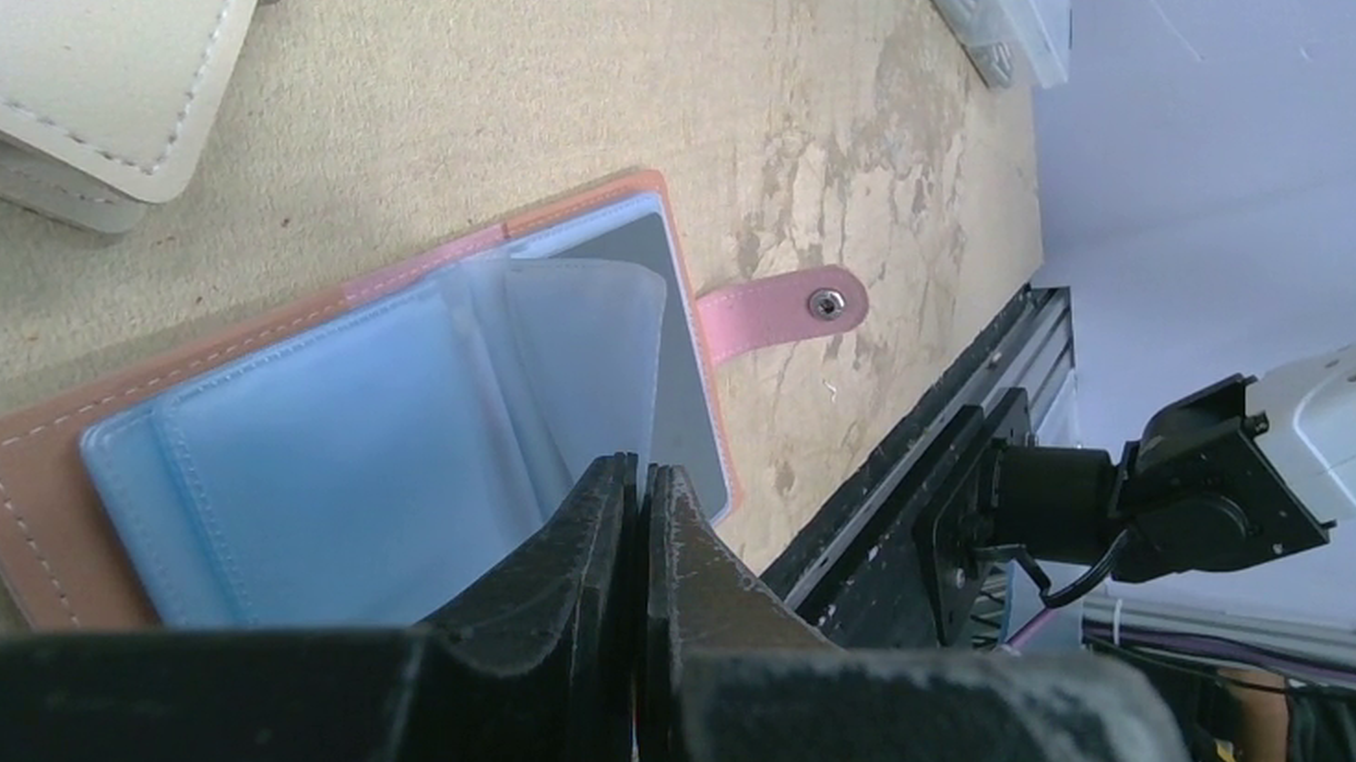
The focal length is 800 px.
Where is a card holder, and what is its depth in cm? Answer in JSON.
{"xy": [323, 488], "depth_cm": 13.6}
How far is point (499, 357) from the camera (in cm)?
16.4
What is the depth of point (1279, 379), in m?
0.37
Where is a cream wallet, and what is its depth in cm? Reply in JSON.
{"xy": [72, 0], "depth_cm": 8.6}
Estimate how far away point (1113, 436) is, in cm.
69.4
